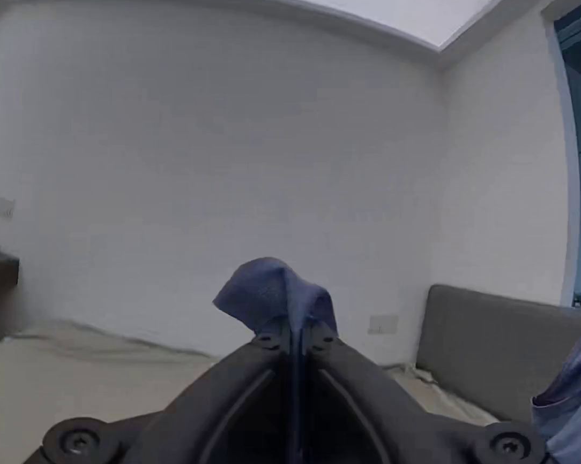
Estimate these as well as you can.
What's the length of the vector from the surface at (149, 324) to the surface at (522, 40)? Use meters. 2.320
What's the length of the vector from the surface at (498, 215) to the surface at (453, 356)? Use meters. 0.706
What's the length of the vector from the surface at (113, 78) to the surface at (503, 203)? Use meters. 2.080
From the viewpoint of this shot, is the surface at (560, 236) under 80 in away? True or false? True
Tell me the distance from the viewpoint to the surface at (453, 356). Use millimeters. 1279
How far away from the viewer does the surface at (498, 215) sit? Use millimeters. 1206
